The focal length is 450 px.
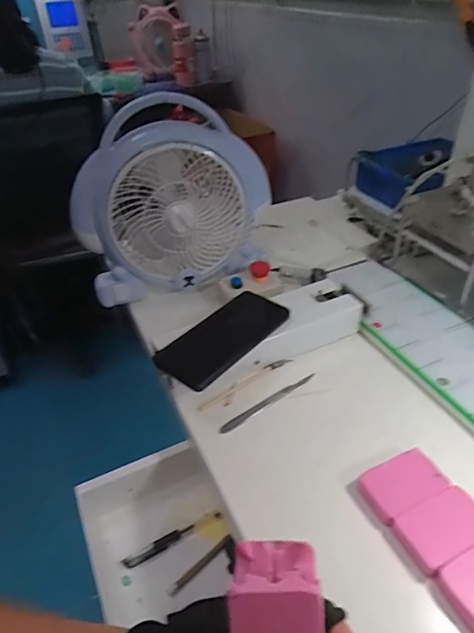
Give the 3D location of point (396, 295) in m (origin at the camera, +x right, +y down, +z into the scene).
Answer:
(0.226, -0.030, 0.637)

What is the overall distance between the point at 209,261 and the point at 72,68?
1078 millimetres

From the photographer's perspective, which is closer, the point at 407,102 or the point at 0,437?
the point at 407,102

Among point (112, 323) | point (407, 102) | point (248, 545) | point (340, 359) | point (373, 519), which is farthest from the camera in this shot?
point (112, 323)

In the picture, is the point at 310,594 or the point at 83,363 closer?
the point at 310,594

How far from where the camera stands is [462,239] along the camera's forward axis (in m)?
0.605

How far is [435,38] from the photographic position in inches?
48.14

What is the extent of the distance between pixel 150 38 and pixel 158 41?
5.6cm

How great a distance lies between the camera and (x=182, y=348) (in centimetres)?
51.3

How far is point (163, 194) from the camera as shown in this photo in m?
0.587

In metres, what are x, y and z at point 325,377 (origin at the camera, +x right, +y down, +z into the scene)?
(0.103, 0.072, 0.527)

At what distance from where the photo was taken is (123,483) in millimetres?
496

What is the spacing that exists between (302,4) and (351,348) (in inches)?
66.68

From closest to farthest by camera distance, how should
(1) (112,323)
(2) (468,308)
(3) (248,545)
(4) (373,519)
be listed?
(3) (248,545) < (4) (373,519) < (2) (468,308) < (1) (112,323)

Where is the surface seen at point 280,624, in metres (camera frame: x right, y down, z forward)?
(0.022, 0.154, 0.225)

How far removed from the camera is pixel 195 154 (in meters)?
0.583

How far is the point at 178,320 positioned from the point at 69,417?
111.1 centimetres

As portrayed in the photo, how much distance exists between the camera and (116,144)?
0.565m

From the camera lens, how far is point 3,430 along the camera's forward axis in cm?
159.1

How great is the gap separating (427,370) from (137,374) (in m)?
1.266

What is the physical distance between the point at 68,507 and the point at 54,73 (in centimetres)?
145.7

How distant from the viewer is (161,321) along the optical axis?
2.313 feet

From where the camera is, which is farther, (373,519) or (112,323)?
(112,323)
